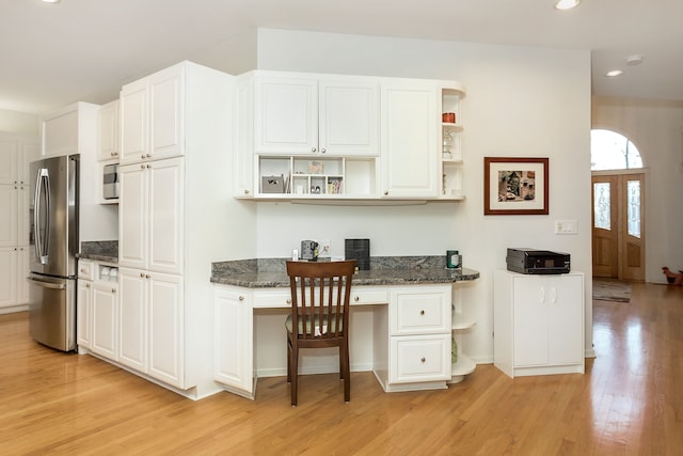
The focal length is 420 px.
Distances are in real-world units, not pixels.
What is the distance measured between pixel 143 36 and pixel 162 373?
2714mm

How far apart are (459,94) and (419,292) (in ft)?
5.41

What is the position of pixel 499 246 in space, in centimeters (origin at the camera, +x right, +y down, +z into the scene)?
(137, 16, 364)

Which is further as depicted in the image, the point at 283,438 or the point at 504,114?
the point at 504,114

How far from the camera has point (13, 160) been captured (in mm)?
5211

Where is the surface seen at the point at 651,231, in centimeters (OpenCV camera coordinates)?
(543, 6, 738)

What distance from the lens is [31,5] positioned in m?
3.03

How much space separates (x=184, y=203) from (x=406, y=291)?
160 centimetres

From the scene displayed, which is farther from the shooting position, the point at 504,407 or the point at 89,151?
the point at 89,151

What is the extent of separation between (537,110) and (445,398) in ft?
8.35

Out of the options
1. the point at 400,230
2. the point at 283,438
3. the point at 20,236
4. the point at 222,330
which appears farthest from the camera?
the point at 20,236

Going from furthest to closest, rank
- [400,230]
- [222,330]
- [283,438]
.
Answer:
[400,230], [222,330], [283,438]

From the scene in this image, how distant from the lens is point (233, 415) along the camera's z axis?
2.58 metres

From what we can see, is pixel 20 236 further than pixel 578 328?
Yes

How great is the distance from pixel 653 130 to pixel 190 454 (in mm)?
8446

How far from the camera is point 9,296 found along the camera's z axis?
5211 mm

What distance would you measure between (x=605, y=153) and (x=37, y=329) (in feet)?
29.9

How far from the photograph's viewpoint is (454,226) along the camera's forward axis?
3.56m

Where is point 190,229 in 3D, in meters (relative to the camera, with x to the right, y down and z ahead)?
(-1.00, 0.01, 2.78)

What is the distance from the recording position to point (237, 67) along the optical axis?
135 inches

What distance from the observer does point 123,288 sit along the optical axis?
3.23 meters

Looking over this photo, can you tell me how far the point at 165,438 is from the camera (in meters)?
2.32

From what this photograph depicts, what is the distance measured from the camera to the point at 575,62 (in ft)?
12.3
